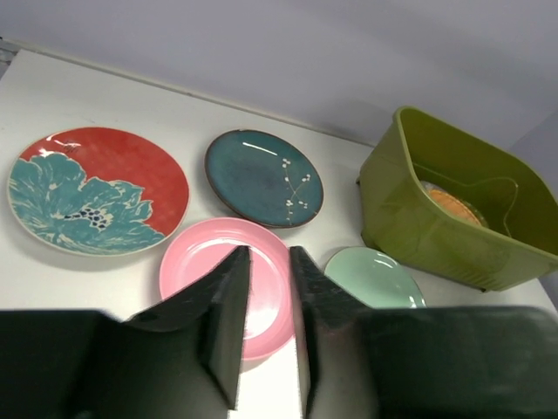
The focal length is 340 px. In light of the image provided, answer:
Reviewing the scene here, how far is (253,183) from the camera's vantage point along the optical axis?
1.898ft

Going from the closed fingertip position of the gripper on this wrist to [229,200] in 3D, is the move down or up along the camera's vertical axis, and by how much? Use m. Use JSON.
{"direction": "up", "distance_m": 0.038}

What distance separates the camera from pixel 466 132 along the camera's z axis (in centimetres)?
66.8

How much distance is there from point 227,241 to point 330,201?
23.4 cm

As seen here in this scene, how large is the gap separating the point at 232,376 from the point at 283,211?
45.8 cm

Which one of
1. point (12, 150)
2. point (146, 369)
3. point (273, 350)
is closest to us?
point (146, 369)

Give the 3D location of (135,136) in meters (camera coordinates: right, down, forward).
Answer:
(-0.217, -0.116, 0.505)

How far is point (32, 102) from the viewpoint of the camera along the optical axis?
500mm

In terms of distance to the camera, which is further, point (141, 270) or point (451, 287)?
point (451, 287)

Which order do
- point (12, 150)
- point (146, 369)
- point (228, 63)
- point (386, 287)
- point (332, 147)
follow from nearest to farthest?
1. point (146, 369)
2. point (12, 150)
3. point (386, 287)
4. point (228, 63)
5. point (332, 147)

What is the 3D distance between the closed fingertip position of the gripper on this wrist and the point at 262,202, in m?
0.41

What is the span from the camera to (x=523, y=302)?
0.70 metres

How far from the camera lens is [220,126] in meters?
0.64

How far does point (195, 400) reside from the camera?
0.237 feet

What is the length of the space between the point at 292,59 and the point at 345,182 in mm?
260

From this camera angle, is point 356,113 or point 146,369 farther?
point 356,113

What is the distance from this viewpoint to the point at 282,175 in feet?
2.03

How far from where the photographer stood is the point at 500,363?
0.100 feet

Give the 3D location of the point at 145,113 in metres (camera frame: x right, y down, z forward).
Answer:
(-0.234, -0.174, 0.582)

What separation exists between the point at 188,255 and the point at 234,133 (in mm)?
250

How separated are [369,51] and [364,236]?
355 millimetres

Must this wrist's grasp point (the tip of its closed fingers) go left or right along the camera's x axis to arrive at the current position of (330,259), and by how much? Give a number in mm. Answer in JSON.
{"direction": "right", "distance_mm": 84}

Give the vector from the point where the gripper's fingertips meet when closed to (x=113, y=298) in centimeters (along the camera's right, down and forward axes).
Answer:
(-18.7, 8.1, 24.0)

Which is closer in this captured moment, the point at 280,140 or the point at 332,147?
the point at 280,140

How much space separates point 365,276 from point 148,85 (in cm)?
51.8

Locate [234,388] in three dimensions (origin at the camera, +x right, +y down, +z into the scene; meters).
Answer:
(-0.016, 0.058, 0.114)

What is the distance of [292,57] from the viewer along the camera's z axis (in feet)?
2.11
